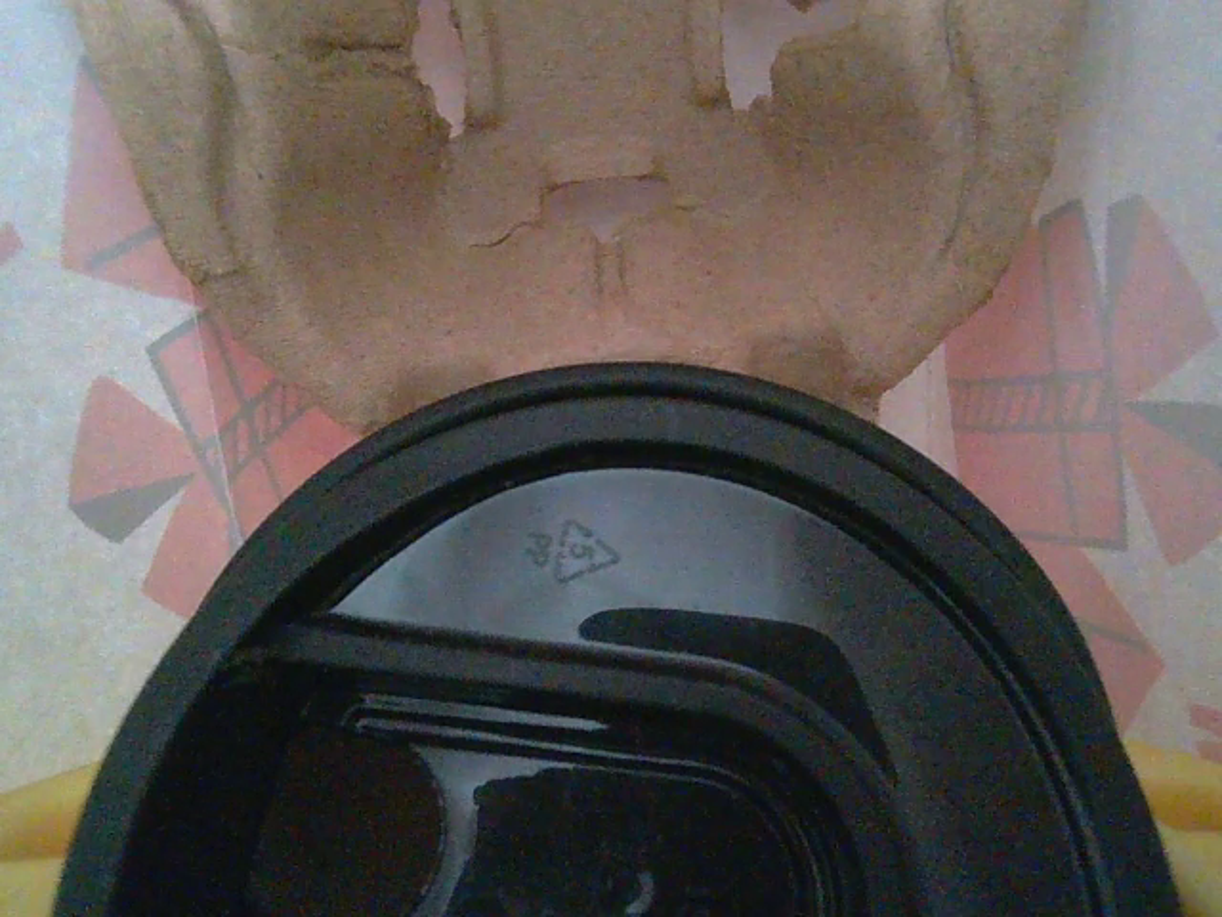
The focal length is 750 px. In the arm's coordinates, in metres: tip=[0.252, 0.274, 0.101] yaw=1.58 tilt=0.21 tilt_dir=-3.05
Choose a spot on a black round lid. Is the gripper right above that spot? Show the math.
Black round lid: at (739, 610)
Going straight down, the gripper lands at: (625, 521)
Gap right in the image ≈ 0.012 m
Gap up in the image ≈ 0.024 m, after correcting for the viewing angle (in raw pixels, the point is below the landing spot)
Image right, in the arm's axes = (cos(yaw), sin(yaw)) = (cos(1.58), sin(1.58)) = (-0.009, 1.000)
Image up, in the arm's axes = (-sin(yaw), cos(yaw)) = (-1.000, -0.009)
Move = gap right × image right + gap up × image up = 0.012 × (-0.009, 1.000) + 0.024 × (-1.000, -0.009) = (-0.024, 0.012) m
Goal = tip + move = (0.252, 0.274) + (-0.024, 0.012) = (0.228, 0.286) m
Distance to move = √((-0.024)² + 0.012²) = 0.027 m
Lined up (within 0.02 m)? 0.027 ≥ 0.02, so no
